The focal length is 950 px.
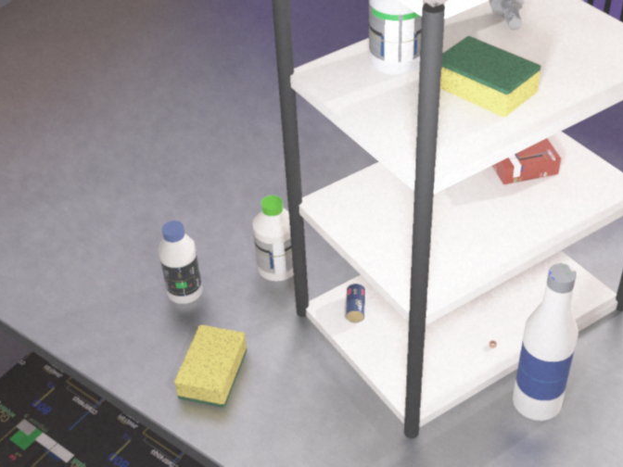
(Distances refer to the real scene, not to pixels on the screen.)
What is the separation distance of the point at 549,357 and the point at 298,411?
32.0 cm

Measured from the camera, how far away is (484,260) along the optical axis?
1.103 m

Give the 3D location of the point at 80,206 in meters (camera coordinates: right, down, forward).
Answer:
(-0.372, -0.044, 1.519)

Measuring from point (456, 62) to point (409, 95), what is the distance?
6.0 centimetres

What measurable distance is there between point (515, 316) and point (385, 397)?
22.3 centimetres

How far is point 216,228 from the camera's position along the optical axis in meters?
1.467

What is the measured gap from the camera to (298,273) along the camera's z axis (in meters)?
1.268

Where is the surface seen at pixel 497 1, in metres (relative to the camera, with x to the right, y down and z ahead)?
(0.215, -0.268, 1.107)

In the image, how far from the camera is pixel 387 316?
4.272ft

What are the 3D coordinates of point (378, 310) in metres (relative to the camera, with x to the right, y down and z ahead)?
(0.092, 0.106, 1.310)

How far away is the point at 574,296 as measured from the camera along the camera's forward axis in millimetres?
1316

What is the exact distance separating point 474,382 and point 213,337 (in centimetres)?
34.3

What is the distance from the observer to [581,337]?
1281 millimetres

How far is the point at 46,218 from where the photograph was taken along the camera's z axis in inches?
59.10

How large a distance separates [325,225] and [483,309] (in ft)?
0.936

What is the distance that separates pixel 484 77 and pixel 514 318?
42.9cm

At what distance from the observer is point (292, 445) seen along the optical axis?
3.853 ft

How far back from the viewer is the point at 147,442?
228.9cm
